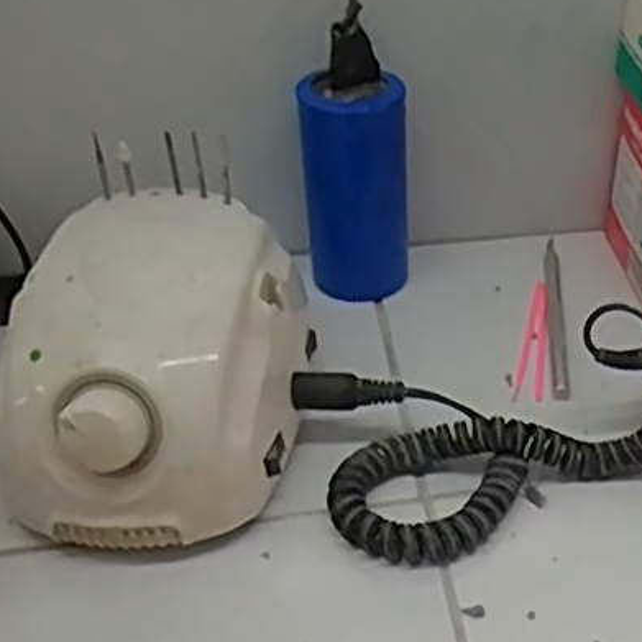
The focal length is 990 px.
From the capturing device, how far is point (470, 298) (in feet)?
1.673

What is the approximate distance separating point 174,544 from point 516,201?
0.273m

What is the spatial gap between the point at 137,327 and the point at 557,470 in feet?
0.577

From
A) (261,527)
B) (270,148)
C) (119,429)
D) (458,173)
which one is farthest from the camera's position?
(458,173)

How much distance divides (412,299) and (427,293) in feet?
0.035

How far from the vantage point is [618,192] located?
1.688ft

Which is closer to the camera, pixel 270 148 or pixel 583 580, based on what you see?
pixel 583 580

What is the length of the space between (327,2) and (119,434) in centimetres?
22.4

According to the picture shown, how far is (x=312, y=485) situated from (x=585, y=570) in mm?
116

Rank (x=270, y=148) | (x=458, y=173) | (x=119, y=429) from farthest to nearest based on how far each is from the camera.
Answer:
1. (x=458, y=173)
2. (x=270, y=148)
3. (x=119, y=429)

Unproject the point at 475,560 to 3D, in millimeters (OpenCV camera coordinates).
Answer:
(59, 92, 371)

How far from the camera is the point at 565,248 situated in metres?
0.537

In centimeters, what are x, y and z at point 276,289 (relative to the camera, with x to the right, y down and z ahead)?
(-1.7, -1.2, 41.5)

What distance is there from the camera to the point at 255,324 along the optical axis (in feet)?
1.289

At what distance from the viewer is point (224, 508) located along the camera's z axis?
0.373 m

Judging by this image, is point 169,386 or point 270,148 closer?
point 169,386

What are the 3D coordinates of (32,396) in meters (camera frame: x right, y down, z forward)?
(-0.103, 0.028, 0.374)

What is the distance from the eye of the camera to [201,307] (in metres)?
0.386

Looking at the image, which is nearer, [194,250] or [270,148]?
[194,250]

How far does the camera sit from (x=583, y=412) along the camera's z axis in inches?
17.15

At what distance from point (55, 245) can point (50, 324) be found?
0.138 ft

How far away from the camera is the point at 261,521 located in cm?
38.9

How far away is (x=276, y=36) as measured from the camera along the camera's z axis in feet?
1.535
